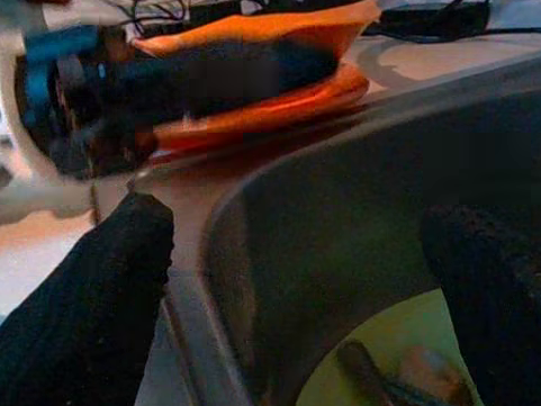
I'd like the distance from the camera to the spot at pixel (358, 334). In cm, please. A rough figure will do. approx. 35 cm
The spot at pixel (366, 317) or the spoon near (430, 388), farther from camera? the spot at pixel (366, 317)
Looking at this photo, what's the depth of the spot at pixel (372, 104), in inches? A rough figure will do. approx. 13 in
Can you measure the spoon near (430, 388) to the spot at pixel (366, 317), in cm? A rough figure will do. approx. 7 cm
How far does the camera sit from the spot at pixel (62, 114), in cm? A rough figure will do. approx. 17 cm
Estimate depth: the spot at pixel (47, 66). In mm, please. approx. 168 mm
